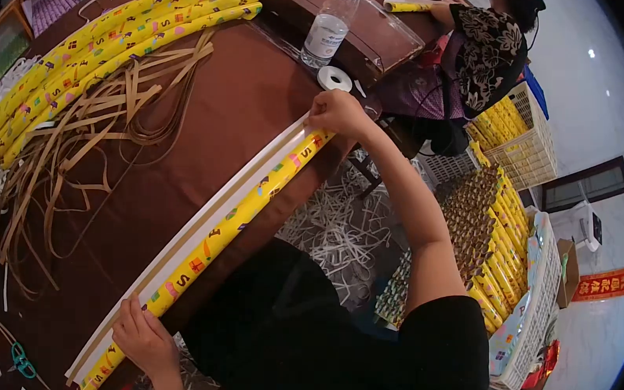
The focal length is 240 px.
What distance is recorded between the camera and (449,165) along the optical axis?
4.338 ft

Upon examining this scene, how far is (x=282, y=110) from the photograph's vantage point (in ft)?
1.32

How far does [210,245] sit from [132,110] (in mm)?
262

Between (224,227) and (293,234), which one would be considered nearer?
(224,227)

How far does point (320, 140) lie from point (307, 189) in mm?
83

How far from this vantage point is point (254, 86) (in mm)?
396

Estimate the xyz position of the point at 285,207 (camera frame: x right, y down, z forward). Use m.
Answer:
(-0.042, 0.020, 0.375)

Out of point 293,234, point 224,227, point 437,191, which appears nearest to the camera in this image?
point 224,227

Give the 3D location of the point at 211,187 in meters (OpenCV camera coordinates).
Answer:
(-0.150, -0.012, 0.341)

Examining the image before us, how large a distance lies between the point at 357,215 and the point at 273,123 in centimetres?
96.2

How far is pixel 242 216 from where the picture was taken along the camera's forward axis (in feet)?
1.05

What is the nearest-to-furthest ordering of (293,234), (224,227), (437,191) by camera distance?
(224,227) < (437,191) < (293,234)

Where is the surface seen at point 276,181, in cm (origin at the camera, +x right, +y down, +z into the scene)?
(-5.1, -2.0, 34.9)

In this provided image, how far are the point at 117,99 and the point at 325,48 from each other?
0.40 m

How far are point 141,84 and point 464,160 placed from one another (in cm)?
153.4

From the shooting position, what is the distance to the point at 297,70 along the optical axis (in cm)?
43.1

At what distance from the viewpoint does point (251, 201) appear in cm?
33.0

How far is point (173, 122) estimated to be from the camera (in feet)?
1.10

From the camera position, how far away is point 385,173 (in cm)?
34.6

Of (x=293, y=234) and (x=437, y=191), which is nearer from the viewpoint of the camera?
(x=437, y=191)

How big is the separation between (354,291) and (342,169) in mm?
648

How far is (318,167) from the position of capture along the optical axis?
40.2 cm
